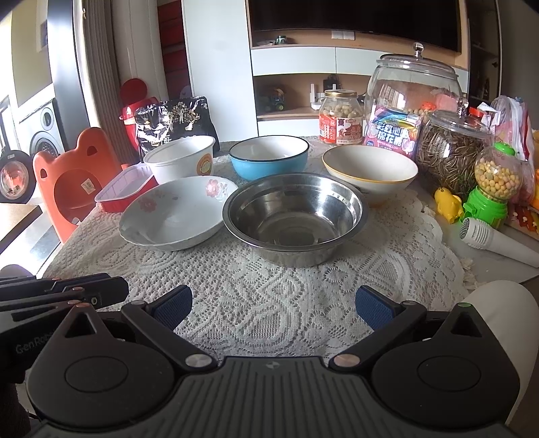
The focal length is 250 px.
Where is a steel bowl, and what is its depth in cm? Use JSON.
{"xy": [294, 219], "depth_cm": 36.1}
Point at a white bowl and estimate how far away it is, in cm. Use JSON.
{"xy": [380, 172], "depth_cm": 40.7}
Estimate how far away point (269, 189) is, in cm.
35.8
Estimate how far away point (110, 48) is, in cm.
114.5
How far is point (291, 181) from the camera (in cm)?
35.6
